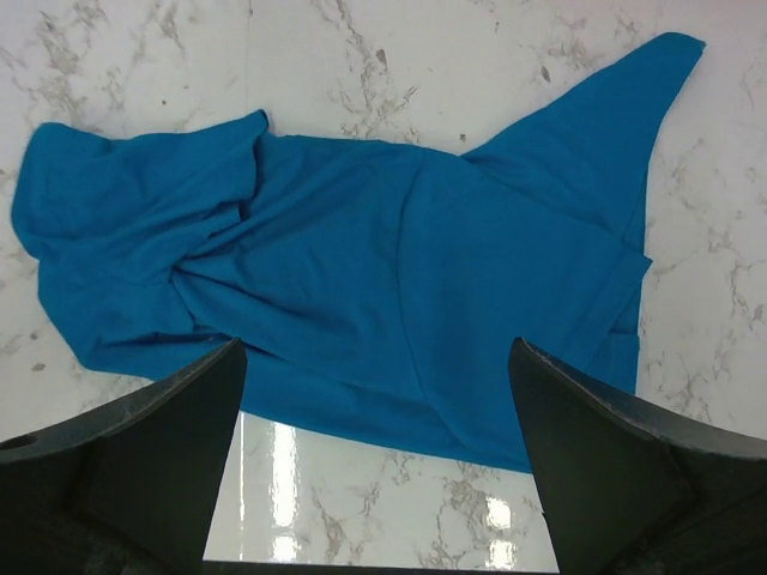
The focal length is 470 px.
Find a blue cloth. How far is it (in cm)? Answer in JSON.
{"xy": [379, 272], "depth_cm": 33.8}
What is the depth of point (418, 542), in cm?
32.1
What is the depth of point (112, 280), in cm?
34.4
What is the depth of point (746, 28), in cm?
34.4
